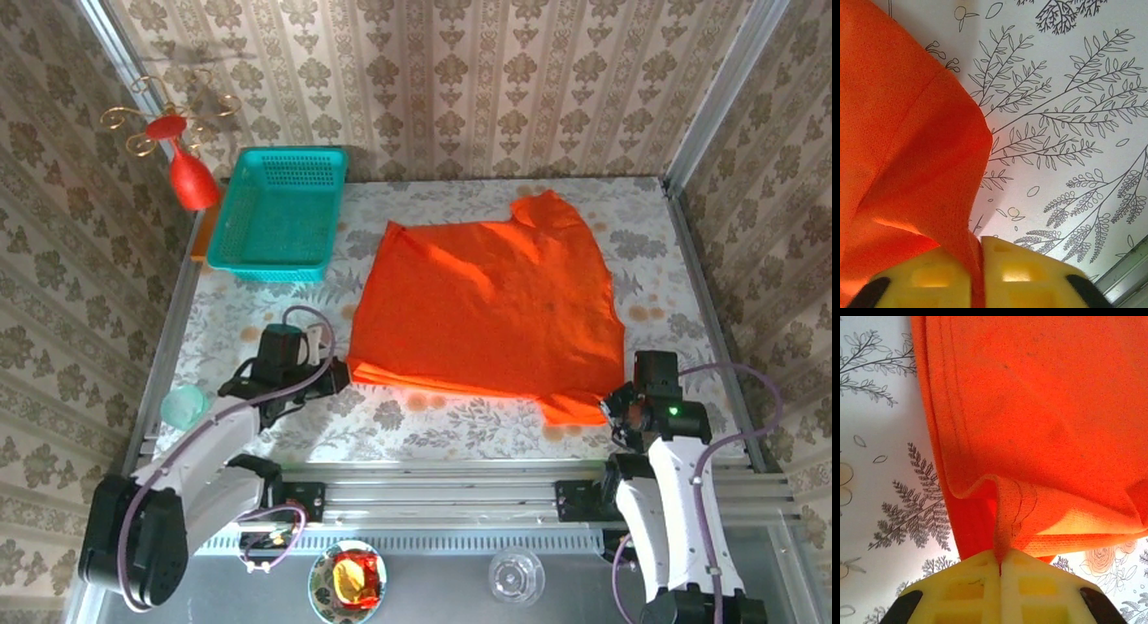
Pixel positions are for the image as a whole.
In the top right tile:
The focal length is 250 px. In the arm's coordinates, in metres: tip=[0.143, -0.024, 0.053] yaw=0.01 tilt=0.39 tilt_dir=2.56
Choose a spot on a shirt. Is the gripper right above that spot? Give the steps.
Shirt: pixel (863, 128)
Spot straight below the gripper: (1002, 201)
Error right in the picture ≈ -0.079 m
Error up in the picture ≈ 0.039 m
Picture right, in the arm's axes = (cos(yaw), sin(yaw)) = (cos(0.01), sin(0.01)) = (1.000, 0.010)
Picture up, in the arm's axes = (-sin(yaw), cos(yaw)) = (-0.010, 1.000)
Move = error right · picture right + error up · picture up = -0.079 · (1.000, 0.010) + 0.039 · (-0.010, 1.000) = (-0.079, 0.038) m
Goal = tip + move = (0.143, -0.024) + (-0.079, 0.038) = (0.064, 0.014) m
Distance to move = √((-0.079)² + 0.038²) = 0.088 m
Lined up (within 0.02 m)? 0.088 ≥ 0.02, so no
